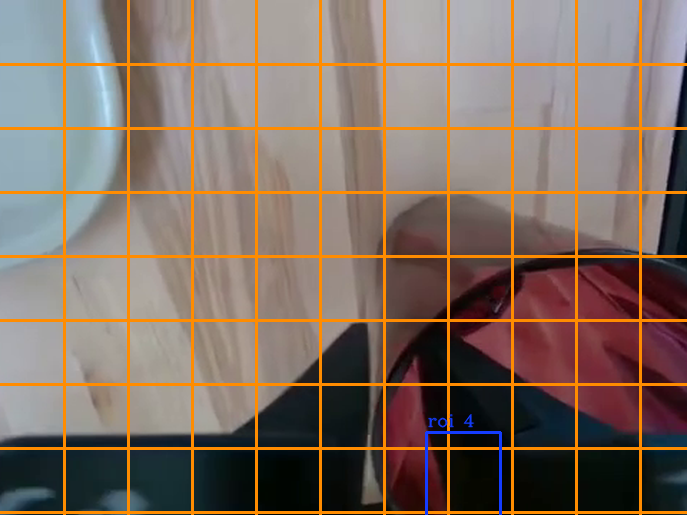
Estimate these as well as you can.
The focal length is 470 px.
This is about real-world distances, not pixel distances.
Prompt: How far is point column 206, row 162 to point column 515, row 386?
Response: about 16.0 centimeters

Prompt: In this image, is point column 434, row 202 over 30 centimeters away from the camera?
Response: no

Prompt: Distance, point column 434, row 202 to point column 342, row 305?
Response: about 6.4 centimeters

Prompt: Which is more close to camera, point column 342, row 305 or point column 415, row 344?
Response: point column 415, row 344

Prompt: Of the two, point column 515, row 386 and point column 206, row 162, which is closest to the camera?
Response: point column 515, row 386

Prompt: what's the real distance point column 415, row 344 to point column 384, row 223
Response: about 11.1 centimeters

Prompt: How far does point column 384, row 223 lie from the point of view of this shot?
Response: about 20.7 centimeters

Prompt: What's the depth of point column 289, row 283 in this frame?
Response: about 21.4 centimeters

